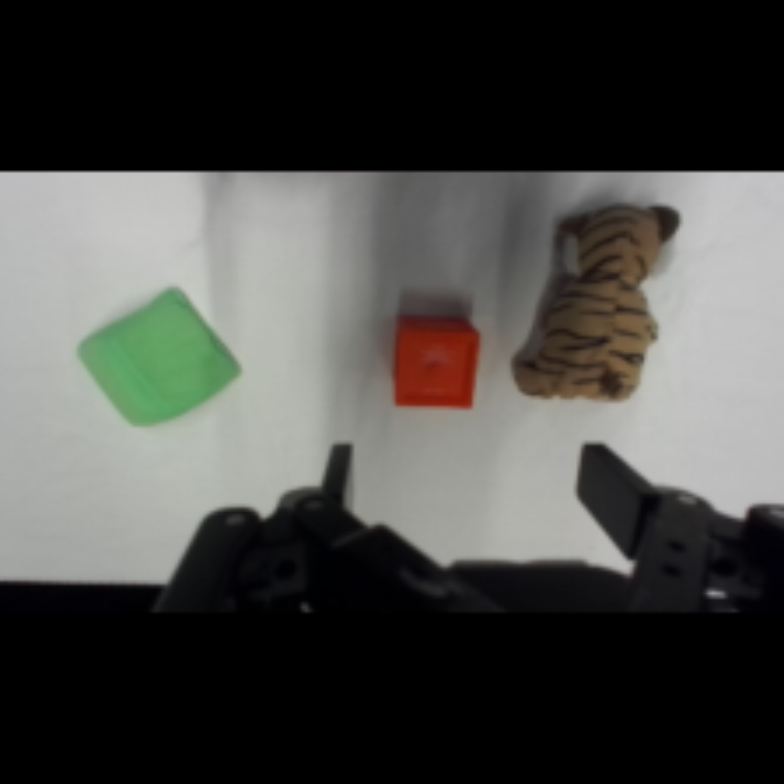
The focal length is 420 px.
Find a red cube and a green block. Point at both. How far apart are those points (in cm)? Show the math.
Red cube: pixel (435, 358), depth ≈ 29.2 cm
Green block: pixel (159, 358), depth ≈ 31.3 cm
Gap in the image plane ≈ 20.2 cm
Depth gap = 31.3 − 29.2 = 2.1 cm
Total distance = √(gap in the image plane² + depth gap²) = √(20.2² + 2.1²) = 20.3 cm
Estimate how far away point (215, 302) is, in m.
0.33
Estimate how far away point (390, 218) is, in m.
0.31
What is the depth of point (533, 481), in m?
0.39
